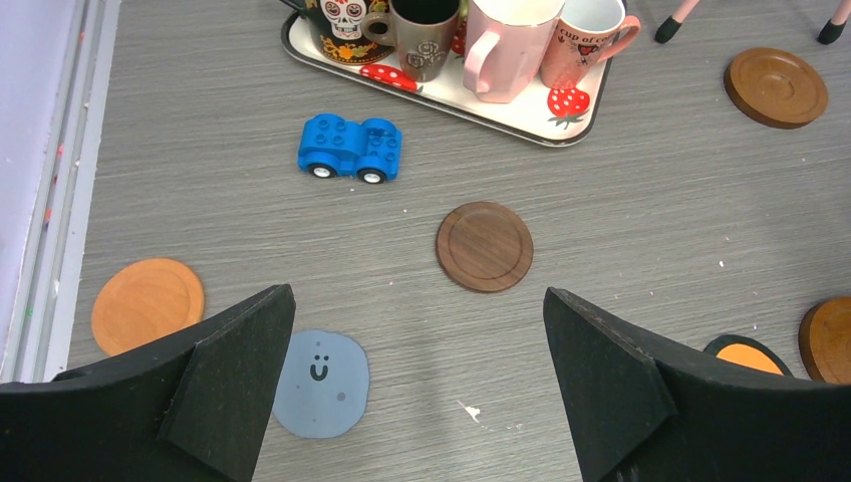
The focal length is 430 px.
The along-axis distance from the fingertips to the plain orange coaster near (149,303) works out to 11.3 centimeters.
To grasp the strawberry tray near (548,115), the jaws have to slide right.
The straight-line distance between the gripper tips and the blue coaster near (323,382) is 23.7 centimeters.
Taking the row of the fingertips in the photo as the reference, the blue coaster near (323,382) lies below it.
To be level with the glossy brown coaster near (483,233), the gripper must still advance 18.4 centimeters.
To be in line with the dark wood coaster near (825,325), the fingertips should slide 36.0 centimeters to the right.
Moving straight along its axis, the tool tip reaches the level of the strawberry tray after 31.8 centimeters.
